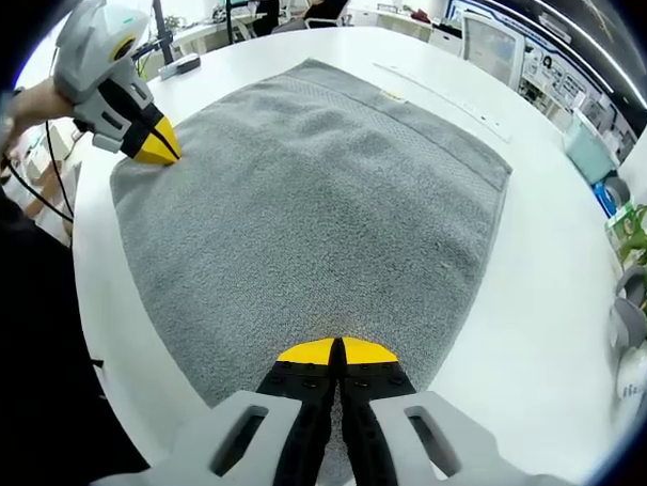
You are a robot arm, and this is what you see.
Input: Depth to the spot at pixel (238, 345), please. In m, please.
Output: 0.114 m.
Input: Depth to the spot at pixel (331, 207), please. In m, please.
Output: 0.156 m.
Input: Depth to the spot at pixel (412, 244), please. In m, please.
Output: 0.145 m.
Input: Depth to the spot at pixel (369, 134), please. In m, please.
Output: 0.199 m.
Input: Depth to the spot at pixel (425, 89), please. In m, please.
Output: 0.288 m.
Input: Depth to the spot at pixel (458, 246), please. In m, please.
Output: 0.145 m.
